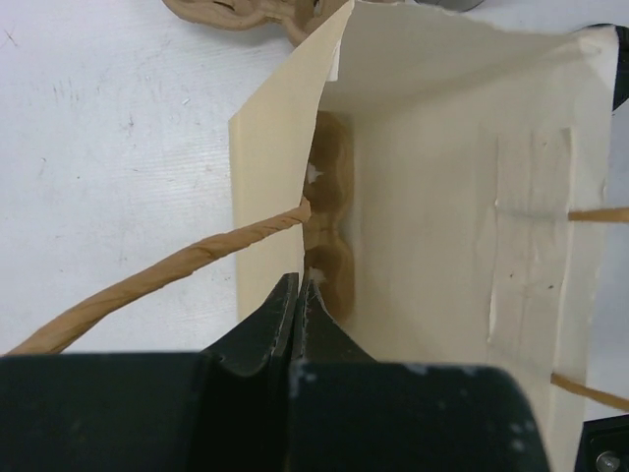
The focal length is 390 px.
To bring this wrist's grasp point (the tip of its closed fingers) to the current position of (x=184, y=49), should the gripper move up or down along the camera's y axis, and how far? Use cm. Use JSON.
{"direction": "up", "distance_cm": 20.5}

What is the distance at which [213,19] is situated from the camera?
1.075 feet

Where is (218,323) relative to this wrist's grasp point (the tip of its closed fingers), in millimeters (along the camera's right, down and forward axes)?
(-97, 73, 272)

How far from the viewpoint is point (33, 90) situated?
1.239ft

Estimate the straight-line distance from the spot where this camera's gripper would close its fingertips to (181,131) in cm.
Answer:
30.1

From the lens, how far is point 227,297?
0.417m

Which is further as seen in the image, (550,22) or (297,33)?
(550,22)

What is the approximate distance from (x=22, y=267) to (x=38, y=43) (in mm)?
226

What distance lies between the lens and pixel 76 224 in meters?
0.399

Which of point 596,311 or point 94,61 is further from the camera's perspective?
point 596,311

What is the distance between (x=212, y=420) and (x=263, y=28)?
40.9 cm

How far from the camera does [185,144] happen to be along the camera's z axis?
0.392 m

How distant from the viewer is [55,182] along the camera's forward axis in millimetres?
392

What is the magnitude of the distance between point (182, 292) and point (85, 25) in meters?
0.280

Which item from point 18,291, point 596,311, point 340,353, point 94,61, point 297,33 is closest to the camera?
point 340,353

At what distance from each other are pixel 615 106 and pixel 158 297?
1.694 ft

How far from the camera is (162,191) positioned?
1.306ft

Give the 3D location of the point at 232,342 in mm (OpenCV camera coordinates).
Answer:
(-17, 22, 83)

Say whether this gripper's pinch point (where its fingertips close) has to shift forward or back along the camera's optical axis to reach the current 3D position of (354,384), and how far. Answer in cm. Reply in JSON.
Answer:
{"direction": "back", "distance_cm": 11.7}

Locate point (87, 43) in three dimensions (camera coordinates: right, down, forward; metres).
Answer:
(-0.220, -0.192, 0.374)

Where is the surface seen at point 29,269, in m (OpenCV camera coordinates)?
(-0.299, 0.031, 0.404)

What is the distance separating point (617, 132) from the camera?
409 mm

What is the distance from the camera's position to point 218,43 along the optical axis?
37.9 cm

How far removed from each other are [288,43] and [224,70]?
69 mm

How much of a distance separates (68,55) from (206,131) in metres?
0.151

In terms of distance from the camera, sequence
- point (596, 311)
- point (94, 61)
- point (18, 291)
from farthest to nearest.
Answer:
point (596, 311) → point (18, 291) → point (94, 61)
